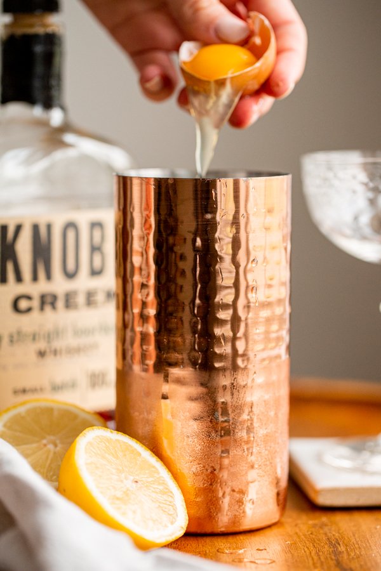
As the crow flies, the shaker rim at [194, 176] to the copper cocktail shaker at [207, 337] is 11 cm.
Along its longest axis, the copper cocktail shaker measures 17 cm.
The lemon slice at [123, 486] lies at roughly 54 cm from the camera.
